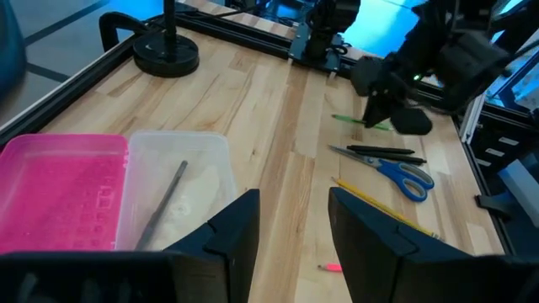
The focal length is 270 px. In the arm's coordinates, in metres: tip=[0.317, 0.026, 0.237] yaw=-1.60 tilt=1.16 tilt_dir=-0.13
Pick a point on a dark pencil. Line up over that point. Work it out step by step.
Dark pencil: pixel (164, 202)
Where the gripper would land: below the picture
Error right in the picture ≈ -0.100 m
Error up in the picture ≈ 0.143 m
Picture right, in the arm's axes = (cos(yaw), sin(yaw)) = (cos(-1.60), sin(-1.60)) = (-0.029, -1.000)
Picture up, in the arm's axes = (-sin(yaw), cos(yaw)) = (1.000, -0.029)
Move = error right · picture right + error up · picture up = -0.100 · (-0.029, -1.000) + 0.143 · (1.000, -0.029) = (0.146, 0.096) m
New position = tip + move = (0.317, 0.026) + (0.146, 0.096) = (0.463, 0.122) m
Length of the move = √(0.146² + 0.096²) = 0.175 m
Lined up already (within 0.02 m)? 0.175 ≥ 0.02, so no
